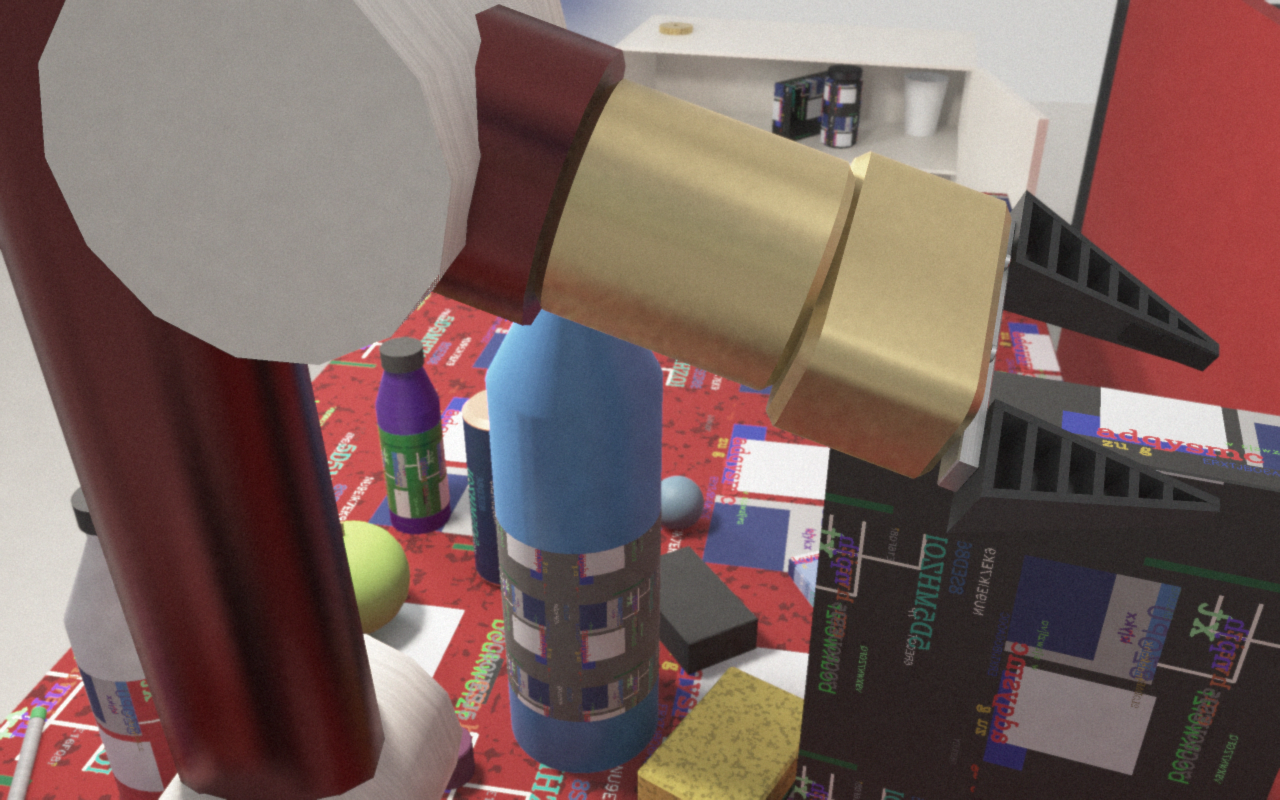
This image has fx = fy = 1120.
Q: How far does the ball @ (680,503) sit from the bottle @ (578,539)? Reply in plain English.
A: Measured point to point, the bottle @ (578,539) and the ball @ (680,503) are 10.4 inches apart.
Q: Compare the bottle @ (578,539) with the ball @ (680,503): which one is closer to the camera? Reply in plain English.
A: Depth-wise, of the bottle @ (578,539) and the ball @ (680,503), the nearer is the bottle.
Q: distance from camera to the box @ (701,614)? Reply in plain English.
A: The box @ (701,614) lies at roughly 28.0 inches from the camera.
